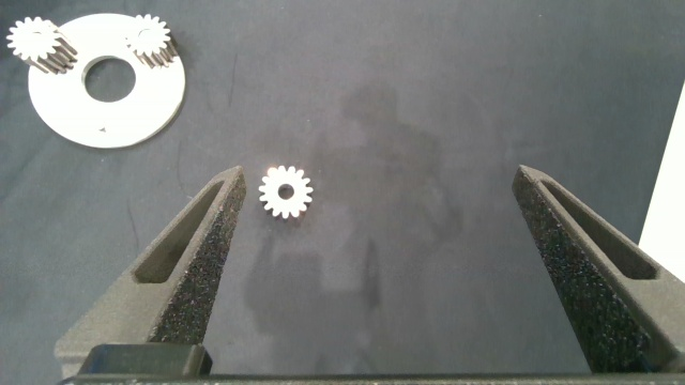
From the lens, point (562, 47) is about 16.8 in away.
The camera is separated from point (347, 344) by 13.4 in.
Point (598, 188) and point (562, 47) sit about 7.1 in from each other.
